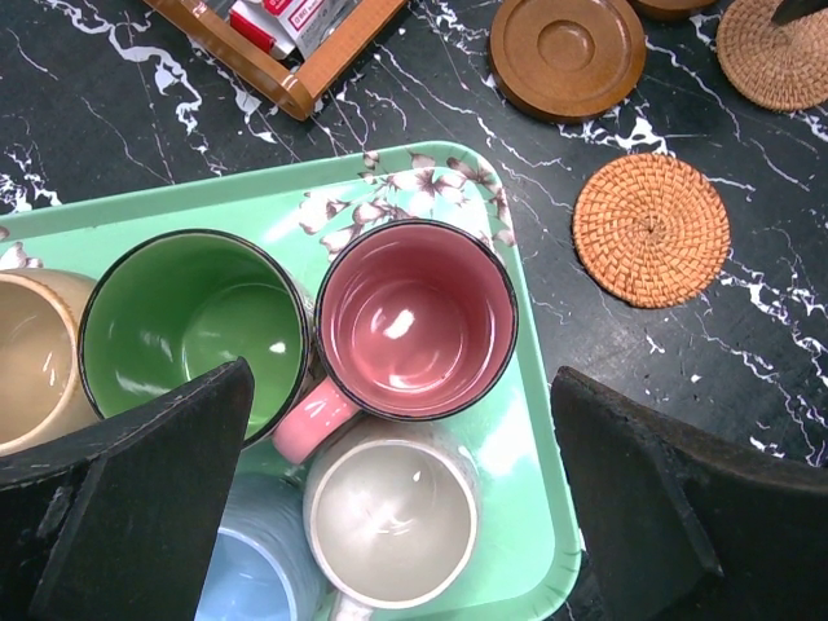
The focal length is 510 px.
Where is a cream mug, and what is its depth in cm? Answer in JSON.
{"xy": [392, 497], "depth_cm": 30.8}
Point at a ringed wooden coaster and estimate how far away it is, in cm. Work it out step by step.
Position in the image: (564, 57)
Edges: (490, 60), (643, 60)
Apparent size = 643 - 490 = 153 px
Real size ≈ 10.7 cm
Depth = focal length × real size / apparent size = 510 × 10.7 / 153 = 35.7 cm
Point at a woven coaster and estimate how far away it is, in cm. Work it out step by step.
Position in the image: (651, 232)
Edges: (595, 174), (706, 285)
Apparent size = √((706 - 595)² + (285 - 174)²) = 157 px
Real size ≈ 10.5 cm
Depth = focal length × real size / apparent size = 510 × 10.5 / 157 = 34.1 cm
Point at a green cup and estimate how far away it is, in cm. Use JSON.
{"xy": [197, 298], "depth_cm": 30.1}
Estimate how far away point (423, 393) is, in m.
0.315
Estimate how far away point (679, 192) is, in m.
0.345
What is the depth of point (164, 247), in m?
0.231
